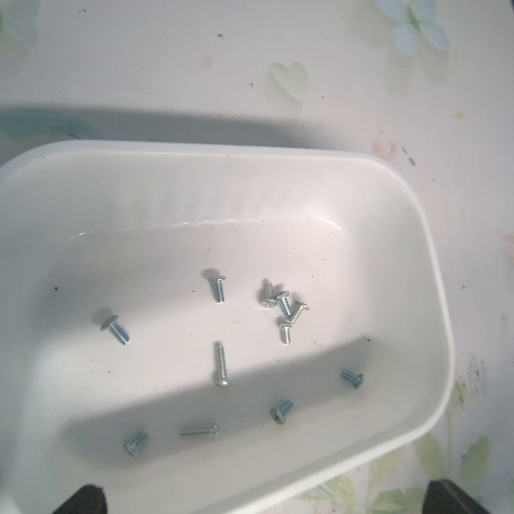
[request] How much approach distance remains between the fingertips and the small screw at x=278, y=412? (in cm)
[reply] about 10.7 cm
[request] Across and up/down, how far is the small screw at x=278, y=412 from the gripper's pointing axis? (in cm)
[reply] right: 0.7 cm, down: 8.2 cm
